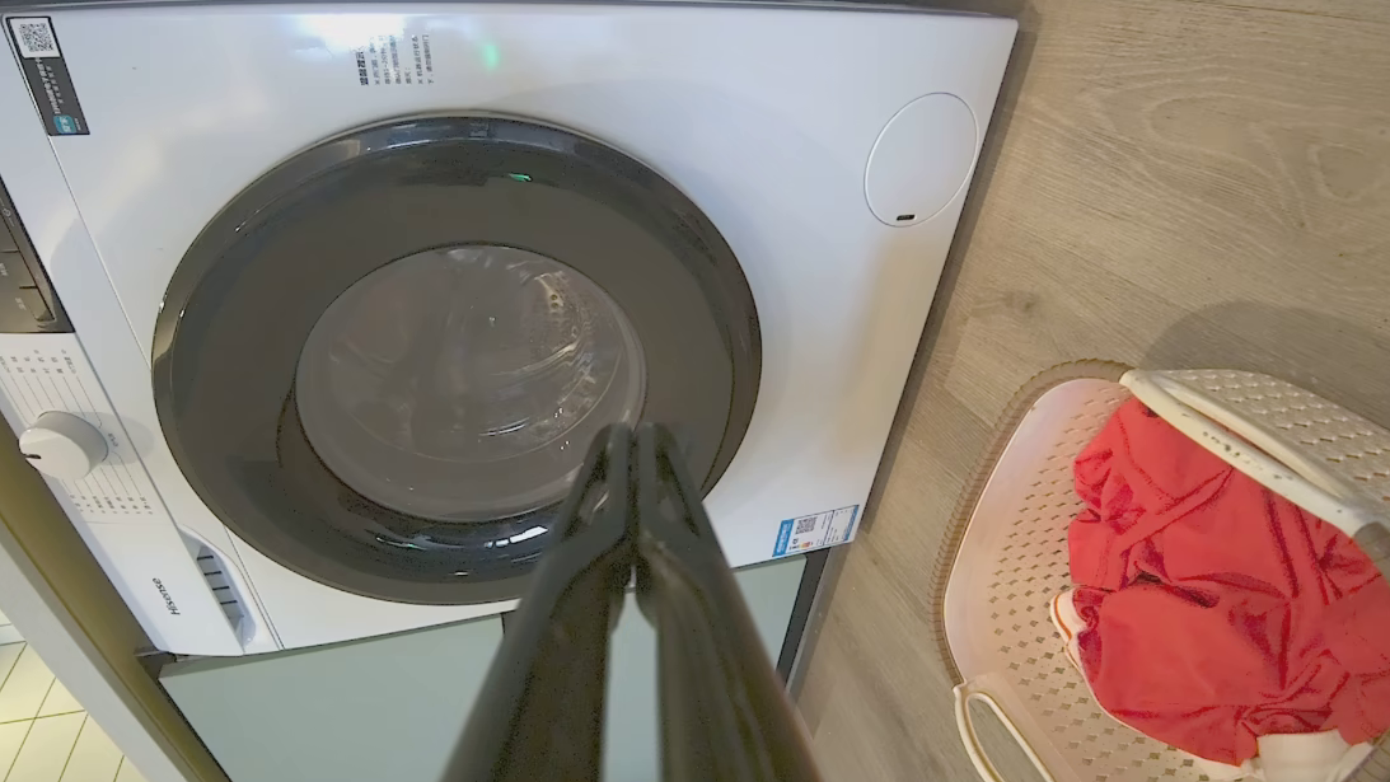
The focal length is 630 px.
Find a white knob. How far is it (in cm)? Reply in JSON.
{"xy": [62, 444], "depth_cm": 48.2}
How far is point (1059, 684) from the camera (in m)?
0.455
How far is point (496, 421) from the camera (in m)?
0.604
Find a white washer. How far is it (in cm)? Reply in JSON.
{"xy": [340, 243], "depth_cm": 44.7}
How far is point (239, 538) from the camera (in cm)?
53.8
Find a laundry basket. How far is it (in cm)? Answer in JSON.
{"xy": [1318, 453], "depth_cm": 27.5}
